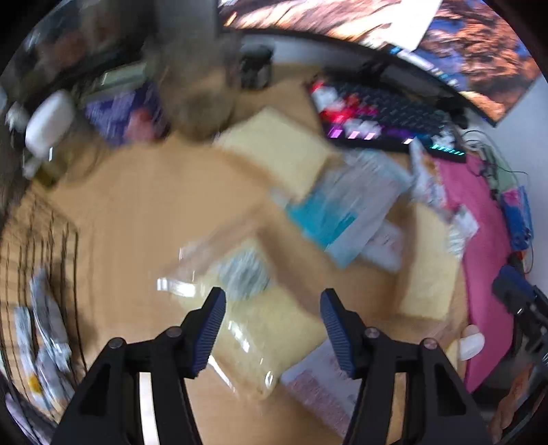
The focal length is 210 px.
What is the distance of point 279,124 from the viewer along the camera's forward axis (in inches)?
7.53

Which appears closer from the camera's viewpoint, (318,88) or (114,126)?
(114,126)

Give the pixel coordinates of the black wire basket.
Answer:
(45, 233)

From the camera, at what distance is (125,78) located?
0.125 m

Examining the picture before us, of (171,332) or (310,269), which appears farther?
(310,269)

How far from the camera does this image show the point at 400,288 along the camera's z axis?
15.8 centimetres

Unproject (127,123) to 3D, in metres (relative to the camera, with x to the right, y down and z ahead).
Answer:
(-0.150, -0.110, 0.156)

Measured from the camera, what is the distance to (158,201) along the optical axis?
0.548 feet

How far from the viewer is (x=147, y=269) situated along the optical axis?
146 millimetres

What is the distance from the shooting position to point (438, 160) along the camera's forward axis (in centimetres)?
23.3

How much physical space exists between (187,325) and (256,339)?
79 millimetres

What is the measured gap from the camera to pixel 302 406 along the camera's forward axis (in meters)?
0.125

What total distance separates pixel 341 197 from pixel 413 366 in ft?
0.503

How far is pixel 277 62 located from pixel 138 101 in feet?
0.857

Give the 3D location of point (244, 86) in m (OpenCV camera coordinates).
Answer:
(-0.037, -0.190, 0.229)

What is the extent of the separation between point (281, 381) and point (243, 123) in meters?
0.236

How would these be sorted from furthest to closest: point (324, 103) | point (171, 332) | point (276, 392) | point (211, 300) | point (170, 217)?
point (324, 103) → point (170, 217) → point (276, 392) → point (211, 300) → point (171, 332)

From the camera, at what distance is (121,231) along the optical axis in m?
0.152

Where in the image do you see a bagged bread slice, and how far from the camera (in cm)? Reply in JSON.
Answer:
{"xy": [260, 329], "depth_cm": 14.5}
